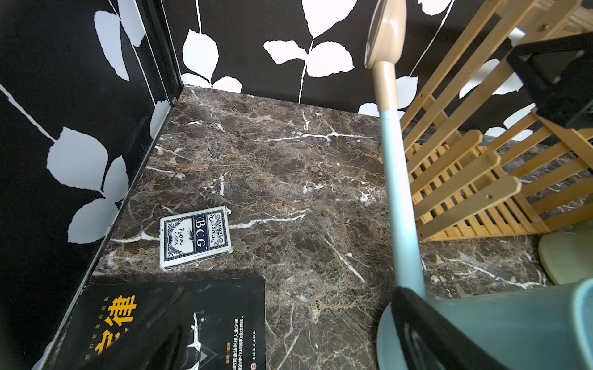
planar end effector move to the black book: left by 7.6 centimeters; down by 17.0 centimeters
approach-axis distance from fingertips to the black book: 6.9 centimeters
